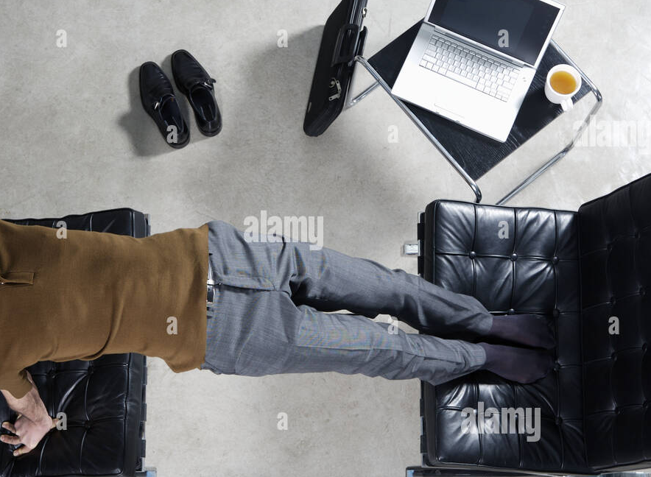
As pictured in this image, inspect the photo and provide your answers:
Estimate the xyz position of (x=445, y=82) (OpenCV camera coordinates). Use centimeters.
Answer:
(40, -52, 237)

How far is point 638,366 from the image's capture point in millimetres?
1958

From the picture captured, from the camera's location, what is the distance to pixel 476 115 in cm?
234

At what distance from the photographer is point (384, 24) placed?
308 centimetres

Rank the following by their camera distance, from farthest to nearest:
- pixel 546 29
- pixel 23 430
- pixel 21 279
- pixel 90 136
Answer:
pixel 90 136, pixel 546 29, pixel 23 430, pixel 21 279

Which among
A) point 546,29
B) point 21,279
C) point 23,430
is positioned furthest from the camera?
point 546,29

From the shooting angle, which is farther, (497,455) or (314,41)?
(314,41)

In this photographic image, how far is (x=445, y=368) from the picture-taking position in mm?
2079

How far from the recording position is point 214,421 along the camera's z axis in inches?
100

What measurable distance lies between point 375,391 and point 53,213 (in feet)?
4.82

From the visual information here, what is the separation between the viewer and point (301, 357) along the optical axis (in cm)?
193

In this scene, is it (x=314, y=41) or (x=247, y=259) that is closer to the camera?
(x=247, y=259)

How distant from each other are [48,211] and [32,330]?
1.24 m

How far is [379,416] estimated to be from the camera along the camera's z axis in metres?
2.60

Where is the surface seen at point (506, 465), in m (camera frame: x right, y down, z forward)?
(0.53, 0.67, 2.06)

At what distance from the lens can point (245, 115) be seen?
9.54 ft

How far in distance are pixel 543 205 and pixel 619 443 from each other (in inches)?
46.5

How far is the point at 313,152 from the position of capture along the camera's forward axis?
2.88 metres

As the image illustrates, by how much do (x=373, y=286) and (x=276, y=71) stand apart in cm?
130

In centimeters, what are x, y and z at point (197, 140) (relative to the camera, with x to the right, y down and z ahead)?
(-53, -41, 286)

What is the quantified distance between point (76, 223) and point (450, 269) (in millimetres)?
1206

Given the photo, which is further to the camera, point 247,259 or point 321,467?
point 321,467

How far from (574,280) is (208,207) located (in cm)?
139
